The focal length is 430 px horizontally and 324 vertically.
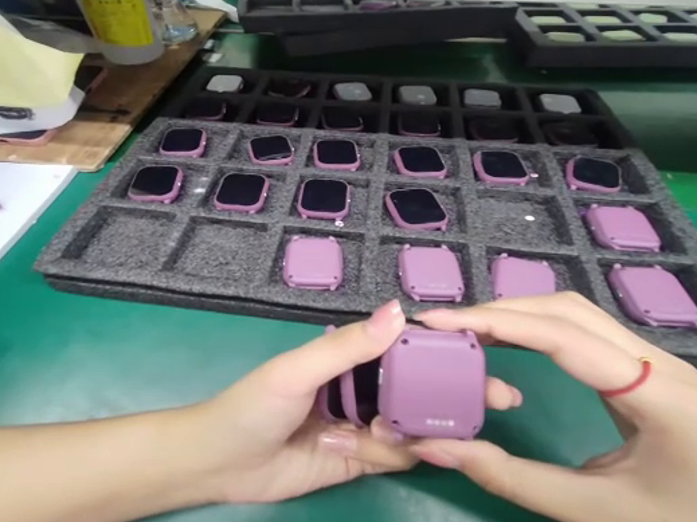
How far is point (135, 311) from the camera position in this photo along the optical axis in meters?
0.30

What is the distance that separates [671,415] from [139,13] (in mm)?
577

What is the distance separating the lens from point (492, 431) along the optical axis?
0.29 metres

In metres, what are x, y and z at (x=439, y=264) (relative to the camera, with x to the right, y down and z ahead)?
(0.058, 0.001, 0.297)

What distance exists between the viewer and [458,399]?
18.0 cm

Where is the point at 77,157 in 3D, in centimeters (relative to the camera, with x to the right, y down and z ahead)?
(-25.5, -12.6, 36.1)

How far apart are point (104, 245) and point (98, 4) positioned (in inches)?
14.27

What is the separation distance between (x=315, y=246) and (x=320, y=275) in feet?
0.09

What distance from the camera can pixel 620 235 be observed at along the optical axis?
326 mm

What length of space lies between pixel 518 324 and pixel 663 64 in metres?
0.60

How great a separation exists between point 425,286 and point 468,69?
0.54 meters

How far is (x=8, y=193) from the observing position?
33.3cm

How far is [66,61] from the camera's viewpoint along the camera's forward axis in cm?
24.9

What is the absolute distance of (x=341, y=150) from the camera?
360mm

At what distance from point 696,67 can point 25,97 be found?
0.75 metres

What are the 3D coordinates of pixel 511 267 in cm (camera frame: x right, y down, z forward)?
(10.3, 0.2, 30.0)

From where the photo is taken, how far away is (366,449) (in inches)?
7.48

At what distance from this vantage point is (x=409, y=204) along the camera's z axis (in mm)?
322
